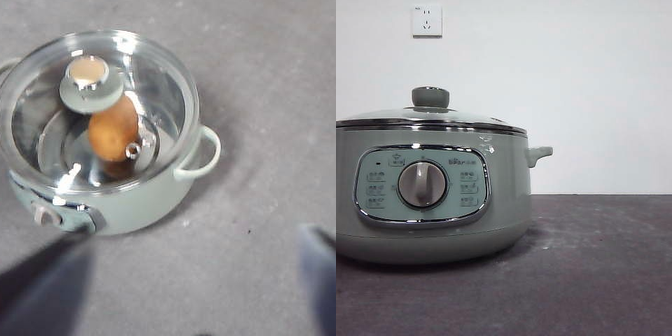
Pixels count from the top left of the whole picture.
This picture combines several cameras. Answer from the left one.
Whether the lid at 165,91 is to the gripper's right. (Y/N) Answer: N.
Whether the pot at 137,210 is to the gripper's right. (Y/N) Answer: N.
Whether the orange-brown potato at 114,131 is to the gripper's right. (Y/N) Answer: N.
